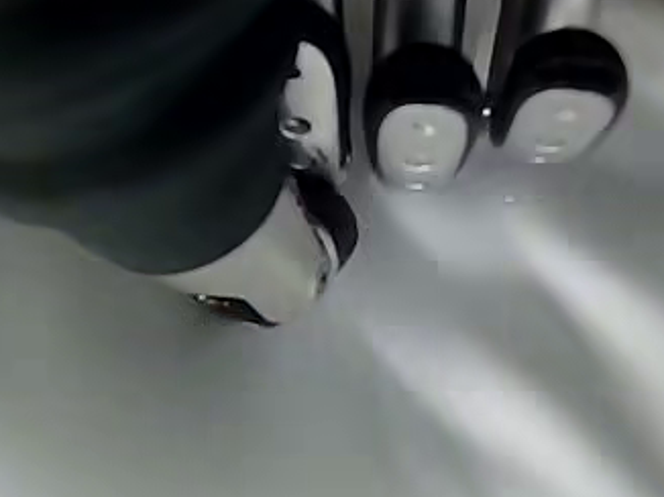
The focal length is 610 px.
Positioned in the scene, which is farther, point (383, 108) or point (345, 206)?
point (345, 206)

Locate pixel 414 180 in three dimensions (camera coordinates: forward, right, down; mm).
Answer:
(114, 15, -13)

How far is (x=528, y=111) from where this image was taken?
10.0cm

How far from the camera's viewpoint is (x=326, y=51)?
3.79 inches

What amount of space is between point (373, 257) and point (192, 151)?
135mm

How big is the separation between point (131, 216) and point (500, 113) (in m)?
0.06

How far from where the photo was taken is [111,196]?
0.08m

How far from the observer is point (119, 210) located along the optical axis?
0.08 m

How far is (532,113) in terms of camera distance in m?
0.10

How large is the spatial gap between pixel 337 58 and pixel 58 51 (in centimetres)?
5.1

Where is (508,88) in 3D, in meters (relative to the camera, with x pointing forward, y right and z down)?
(0.101, 0.029, -0.027)

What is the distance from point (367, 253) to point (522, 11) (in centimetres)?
11.6

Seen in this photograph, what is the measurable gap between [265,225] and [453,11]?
4.8 centimetres

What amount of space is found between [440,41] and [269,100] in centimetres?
4.4

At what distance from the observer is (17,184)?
0.07 metres

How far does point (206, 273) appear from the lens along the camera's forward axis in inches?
4.39

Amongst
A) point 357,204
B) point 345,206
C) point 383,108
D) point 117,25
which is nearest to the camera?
point 117,25

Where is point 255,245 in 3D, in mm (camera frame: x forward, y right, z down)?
(112, -14, -1)

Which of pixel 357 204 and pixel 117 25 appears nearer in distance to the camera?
pixel 117 25

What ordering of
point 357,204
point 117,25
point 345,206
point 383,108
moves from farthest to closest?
point 357,204 > point 345,206 > point 383,108 > point 117,25

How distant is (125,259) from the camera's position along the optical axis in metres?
0.10

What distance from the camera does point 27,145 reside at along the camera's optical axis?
0.07 metres
